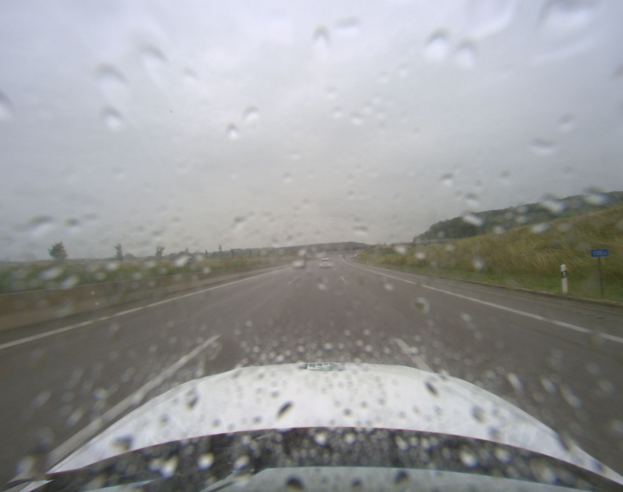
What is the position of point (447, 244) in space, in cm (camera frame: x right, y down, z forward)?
(1617, -13, 3273)

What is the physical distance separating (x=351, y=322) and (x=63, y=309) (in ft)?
25.3

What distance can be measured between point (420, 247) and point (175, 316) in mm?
45382

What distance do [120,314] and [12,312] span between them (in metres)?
2.13

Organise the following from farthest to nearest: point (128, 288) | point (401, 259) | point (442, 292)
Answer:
point (401, 259) > point (442, 292) > point (128, 288)

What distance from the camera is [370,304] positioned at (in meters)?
8.96

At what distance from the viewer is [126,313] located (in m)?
8.17

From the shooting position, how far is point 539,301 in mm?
10056

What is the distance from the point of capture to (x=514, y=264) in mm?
17276

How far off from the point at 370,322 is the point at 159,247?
57.3 meters

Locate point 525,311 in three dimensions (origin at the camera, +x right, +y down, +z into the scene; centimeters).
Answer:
(580, 175, 737)

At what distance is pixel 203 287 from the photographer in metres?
15.4

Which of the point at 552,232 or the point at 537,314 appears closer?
the point at 537,314

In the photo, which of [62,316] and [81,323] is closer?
[81,323]

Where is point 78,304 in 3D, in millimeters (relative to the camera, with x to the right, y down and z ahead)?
(-6686, 1658, 8214)

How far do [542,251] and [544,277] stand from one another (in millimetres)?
2476

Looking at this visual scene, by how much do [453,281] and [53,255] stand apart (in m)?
43.7

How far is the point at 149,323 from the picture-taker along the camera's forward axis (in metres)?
6.70

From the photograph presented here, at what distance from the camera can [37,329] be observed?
21.2ft

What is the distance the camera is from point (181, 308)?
884cm

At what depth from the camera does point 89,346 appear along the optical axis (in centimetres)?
499

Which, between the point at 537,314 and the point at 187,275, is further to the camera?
the point at 187,275

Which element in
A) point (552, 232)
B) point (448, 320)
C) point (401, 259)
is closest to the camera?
point (448, 320)
